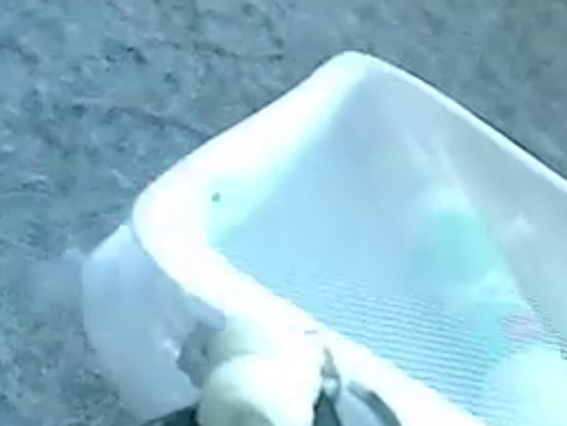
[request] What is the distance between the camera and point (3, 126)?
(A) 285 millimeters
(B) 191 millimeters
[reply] (A)
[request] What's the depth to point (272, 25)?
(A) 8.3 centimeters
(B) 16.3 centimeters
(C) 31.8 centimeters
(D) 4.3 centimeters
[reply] (C)
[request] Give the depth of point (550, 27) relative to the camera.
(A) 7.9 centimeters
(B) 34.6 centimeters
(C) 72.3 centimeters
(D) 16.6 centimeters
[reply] (B)
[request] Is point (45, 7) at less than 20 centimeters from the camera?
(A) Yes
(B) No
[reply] (B)
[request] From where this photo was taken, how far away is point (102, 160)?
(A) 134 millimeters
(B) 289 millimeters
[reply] (B)
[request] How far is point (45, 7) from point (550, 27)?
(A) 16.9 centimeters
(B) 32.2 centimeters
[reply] (A)
